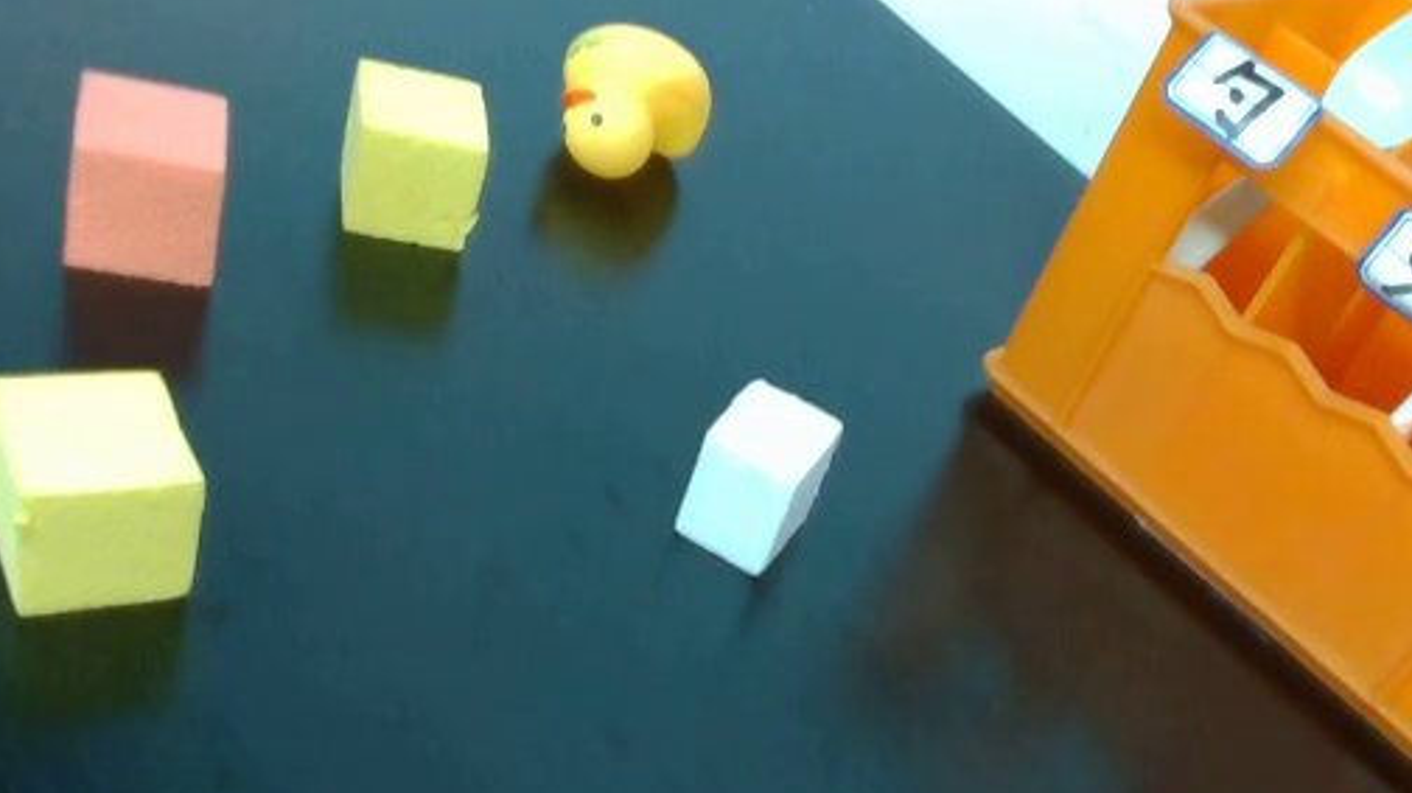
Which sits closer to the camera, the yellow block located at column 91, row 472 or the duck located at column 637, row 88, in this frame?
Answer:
The yellow block
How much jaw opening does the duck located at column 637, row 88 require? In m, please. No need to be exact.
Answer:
0.05 metres
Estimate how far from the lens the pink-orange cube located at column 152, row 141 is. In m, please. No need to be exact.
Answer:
0.42 metres
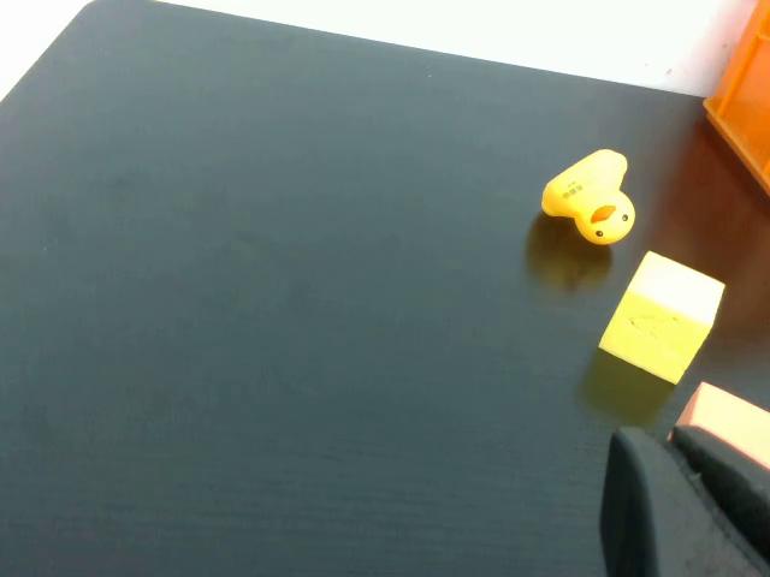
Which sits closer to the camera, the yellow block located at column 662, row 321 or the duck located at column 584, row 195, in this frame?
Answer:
The yellow block
